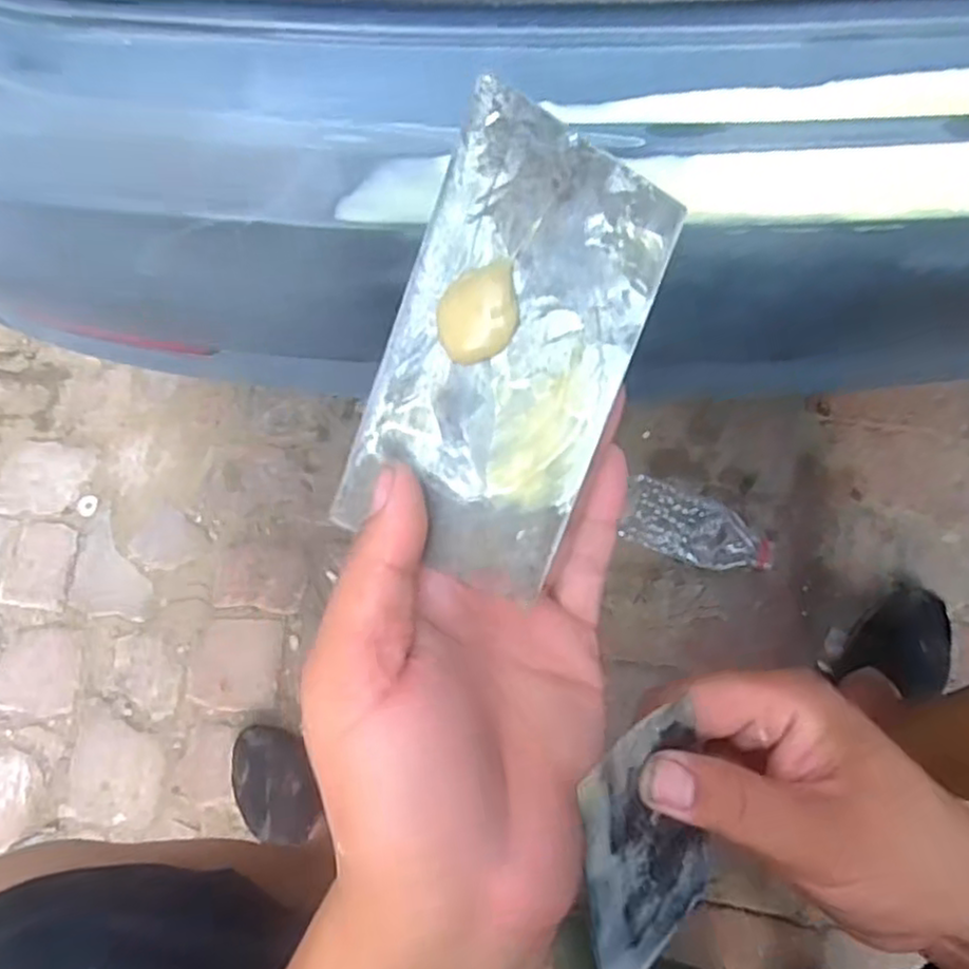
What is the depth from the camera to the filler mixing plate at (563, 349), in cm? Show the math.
Opposite edges: (589, 143), (431, 566)
Real size parallel to the image plane: about 13.5 cm
Size in the image = sqrt((589 - 431)^2 + (566 - 143)^2) = 452 px
Focal length: about 730 px
Distance = focal length * real size / size in the image = 730 * 13.5 / 452 = 21.8 cm
